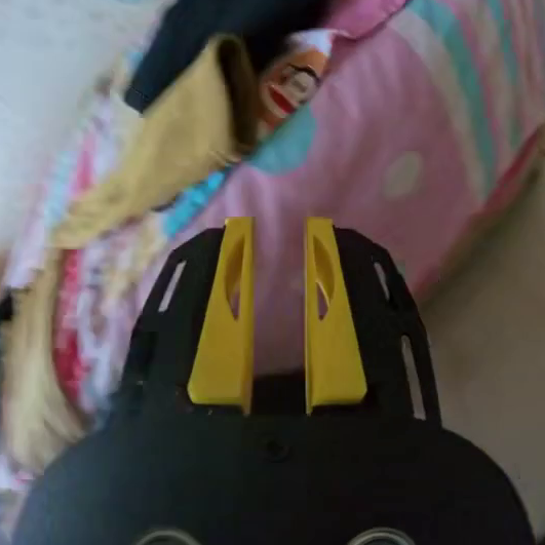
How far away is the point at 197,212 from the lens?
0.151 meters

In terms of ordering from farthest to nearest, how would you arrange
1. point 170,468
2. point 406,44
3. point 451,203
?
point 451,203, point 406,44, point 170,468

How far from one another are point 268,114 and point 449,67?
10.3cm

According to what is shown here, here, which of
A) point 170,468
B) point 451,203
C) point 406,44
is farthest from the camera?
point 451,203

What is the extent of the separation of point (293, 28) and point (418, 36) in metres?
0.077

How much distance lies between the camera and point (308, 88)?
0.407ft

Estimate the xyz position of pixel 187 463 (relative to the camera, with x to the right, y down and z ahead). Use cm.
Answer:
(-1.6, 3.6, 4.7)

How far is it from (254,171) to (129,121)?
342 mm

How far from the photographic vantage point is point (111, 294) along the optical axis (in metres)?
0.188

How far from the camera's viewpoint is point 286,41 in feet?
0.447

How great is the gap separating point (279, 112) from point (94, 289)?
0.622ft

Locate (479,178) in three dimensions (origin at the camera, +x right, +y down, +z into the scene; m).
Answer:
(0.141, -0.058, 0.157)

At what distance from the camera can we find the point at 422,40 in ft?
0.339

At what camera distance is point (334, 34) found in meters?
0.114

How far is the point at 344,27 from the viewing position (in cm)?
11.9

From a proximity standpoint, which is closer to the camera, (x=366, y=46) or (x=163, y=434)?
(x=163, y=434)

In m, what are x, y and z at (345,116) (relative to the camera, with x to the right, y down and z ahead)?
(0.036, -0.074, 0.123)

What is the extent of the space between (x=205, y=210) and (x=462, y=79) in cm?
16.0

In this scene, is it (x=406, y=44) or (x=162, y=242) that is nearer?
(x=406, y=44)

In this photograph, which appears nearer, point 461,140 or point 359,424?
point 359,424

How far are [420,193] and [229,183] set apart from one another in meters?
0.109

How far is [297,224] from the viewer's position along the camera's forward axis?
0.151 metres

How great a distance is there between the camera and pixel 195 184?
0.159 metres
